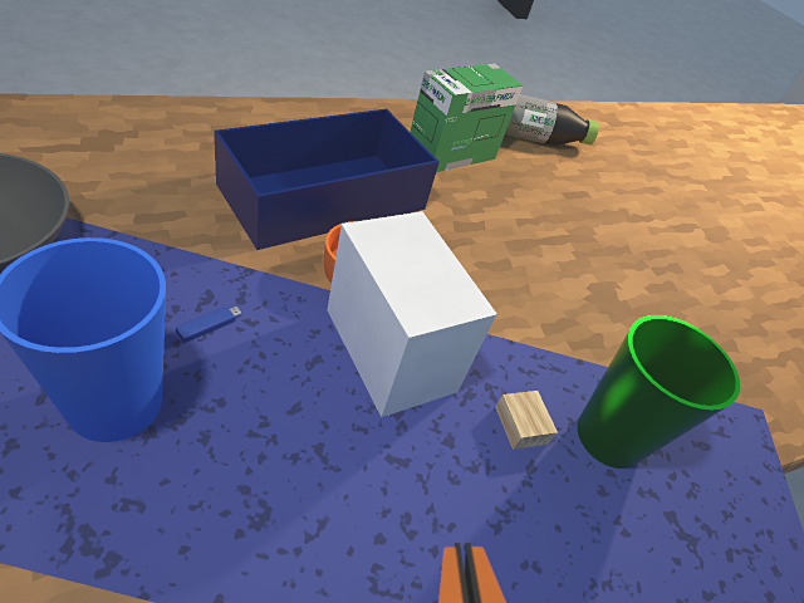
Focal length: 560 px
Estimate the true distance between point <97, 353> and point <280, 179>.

32.9 centimetres

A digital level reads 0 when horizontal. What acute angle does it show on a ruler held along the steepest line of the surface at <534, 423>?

0°

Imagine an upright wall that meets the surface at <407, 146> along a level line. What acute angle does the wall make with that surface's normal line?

90°

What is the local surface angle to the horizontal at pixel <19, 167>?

66°

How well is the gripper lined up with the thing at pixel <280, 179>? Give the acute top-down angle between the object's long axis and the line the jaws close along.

32°

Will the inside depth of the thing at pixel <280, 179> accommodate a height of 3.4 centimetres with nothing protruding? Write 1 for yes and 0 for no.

1

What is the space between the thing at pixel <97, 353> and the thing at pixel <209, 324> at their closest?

3.4 centimetres

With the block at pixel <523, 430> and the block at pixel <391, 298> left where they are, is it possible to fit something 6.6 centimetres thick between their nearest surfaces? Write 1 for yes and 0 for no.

0

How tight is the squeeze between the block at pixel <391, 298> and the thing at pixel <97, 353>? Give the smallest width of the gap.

12.6 centimetres

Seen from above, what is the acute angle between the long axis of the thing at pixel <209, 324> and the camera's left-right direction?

41°

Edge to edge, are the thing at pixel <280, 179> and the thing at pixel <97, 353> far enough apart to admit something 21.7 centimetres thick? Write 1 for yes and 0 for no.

0

